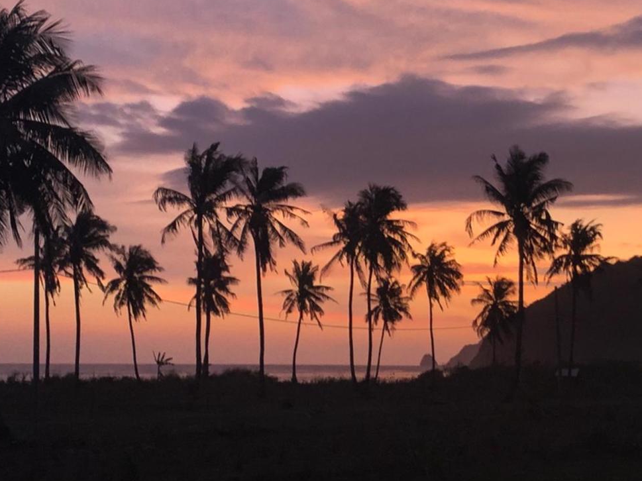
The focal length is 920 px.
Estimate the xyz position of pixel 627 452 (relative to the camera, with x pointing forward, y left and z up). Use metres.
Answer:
(21.30, -7.09, -4.91)

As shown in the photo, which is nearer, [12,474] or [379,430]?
[12,474]

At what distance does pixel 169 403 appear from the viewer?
37137mm

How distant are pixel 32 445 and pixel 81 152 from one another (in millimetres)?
7189

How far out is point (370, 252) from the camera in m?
45.6

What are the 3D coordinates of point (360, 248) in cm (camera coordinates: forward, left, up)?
(4638, -198, -39)

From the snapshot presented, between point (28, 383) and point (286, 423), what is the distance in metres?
28.4

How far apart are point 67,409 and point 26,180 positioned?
13.9 metres

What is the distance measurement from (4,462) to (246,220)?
72.9ft

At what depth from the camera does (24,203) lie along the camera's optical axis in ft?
74.2

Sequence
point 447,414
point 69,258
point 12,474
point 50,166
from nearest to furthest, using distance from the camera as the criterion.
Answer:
point 12,474 → point 50,166 → point 447,414 → point 69,258

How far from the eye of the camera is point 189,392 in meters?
42.8

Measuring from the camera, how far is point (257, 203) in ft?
135

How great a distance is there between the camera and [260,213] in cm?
4081

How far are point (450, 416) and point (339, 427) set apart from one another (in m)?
5.75

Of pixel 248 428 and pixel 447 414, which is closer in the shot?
pixel 248 428

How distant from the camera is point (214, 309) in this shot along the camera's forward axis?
208 ft

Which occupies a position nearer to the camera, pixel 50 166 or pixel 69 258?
pixel 50 166

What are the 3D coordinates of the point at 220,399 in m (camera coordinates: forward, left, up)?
(40.50, 4.46, -7.05)

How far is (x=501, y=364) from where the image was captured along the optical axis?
6592cm

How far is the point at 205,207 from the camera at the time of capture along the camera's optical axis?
39.0 meters

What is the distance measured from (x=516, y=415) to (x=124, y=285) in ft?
110

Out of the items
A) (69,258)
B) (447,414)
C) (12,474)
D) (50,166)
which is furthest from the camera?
(69,258)
